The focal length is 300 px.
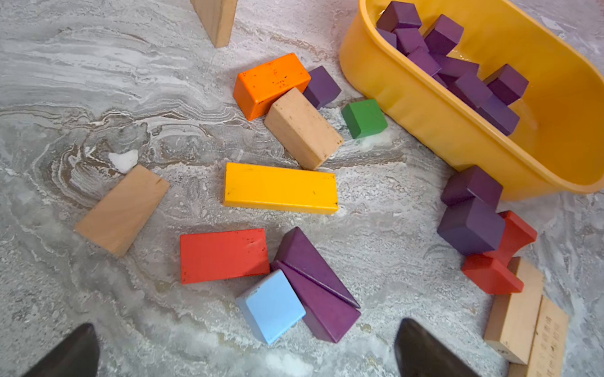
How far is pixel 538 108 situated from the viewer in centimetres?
37.7

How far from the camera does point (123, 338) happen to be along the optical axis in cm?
18.1

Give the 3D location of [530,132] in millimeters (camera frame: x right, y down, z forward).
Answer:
(243, -60, 375)

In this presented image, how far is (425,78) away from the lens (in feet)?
0.829

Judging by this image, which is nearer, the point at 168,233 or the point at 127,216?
the point at 127,216

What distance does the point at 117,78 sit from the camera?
22.6 centimetres

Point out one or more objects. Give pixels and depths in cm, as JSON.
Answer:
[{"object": "small cube", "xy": [321, 85], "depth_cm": 28.2}, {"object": "yellow storage bin", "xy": [405, 99], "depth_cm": 28.2}]

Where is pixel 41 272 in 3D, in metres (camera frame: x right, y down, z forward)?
(-0.165, 0.051, 0.172)

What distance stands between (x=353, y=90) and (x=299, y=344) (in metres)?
0.222

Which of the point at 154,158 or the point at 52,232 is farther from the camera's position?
the point at 154,158

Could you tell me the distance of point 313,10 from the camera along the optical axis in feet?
1.087

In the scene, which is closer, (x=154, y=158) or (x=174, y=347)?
(x=174, y=347)

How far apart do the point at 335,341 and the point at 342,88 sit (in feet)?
0.696

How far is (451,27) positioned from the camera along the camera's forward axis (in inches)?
13.64

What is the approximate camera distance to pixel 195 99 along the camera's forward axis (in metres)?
0.247

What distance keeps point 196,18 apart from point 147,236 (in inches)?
7.89

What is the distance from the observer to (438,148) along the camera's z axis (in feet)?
1.007

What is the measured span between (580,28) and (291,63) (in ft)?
1.619
